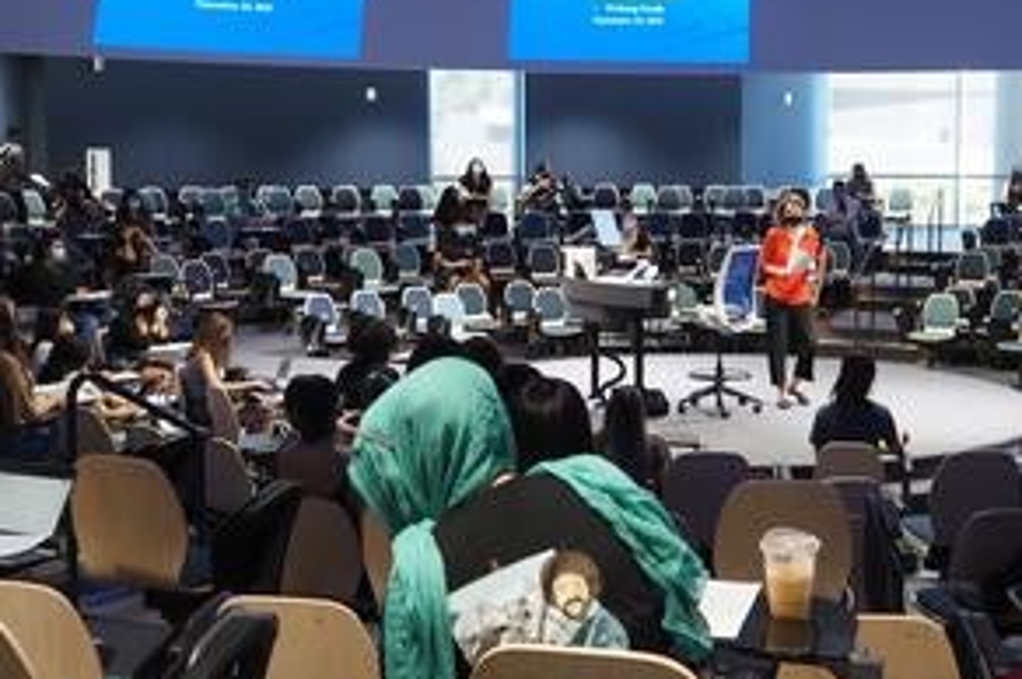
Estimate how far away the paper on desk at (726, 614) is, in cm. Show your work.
Edges: (699, 598), (759, 598)
Real size ~ 11.5 cm
Size in the image = 759 - 699 = 60 px
Focal length ~ 1510 px
Depth = focal length * real size / size in the image = 1510 * 11.5 / 60 = 289.4 cm
